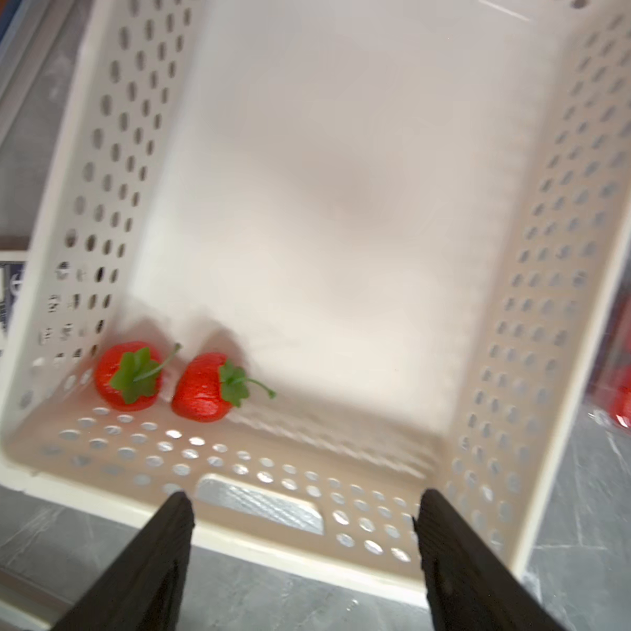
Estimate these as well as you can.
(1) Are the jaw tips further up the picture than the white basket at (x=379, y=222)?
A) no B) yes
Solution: A)
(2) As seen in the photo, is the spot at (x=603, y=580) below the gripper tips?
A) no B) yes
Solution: B)
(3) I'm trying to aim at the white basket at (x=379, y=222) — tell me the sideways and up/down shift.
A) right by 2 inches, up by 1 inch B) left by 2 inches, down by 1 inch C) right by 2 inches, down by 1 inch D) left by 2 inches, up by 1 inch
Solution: A)
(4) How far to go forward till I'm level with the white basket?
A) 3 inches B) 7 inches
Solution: B)
